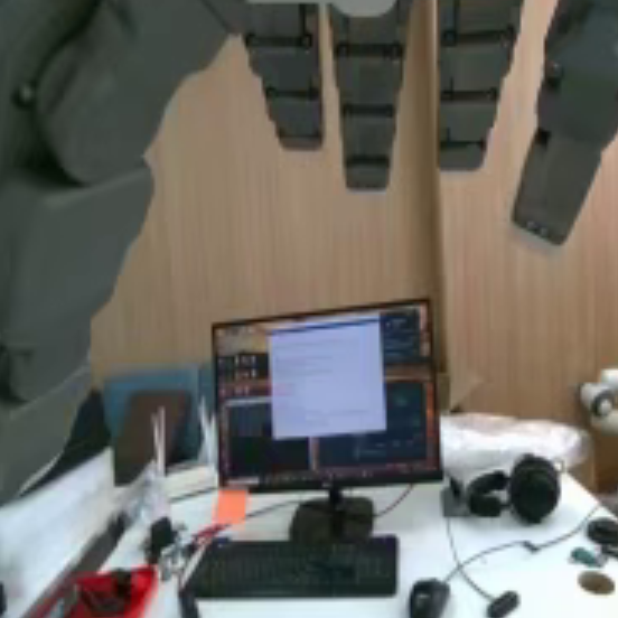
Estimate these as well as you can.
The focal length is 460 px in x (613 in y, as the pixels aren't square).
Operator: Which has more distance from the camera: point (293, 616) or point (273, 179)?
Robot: point (273, 179)
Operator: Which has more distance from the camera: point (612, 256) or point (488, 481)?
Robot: point (612, 256)
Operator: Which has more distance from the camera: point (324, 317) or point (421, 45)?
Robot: point (421, 45)
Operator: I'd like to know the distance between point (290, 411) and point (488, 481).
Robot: 50.5 cm
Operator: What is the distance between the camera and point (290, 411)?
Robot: 111.8 cm
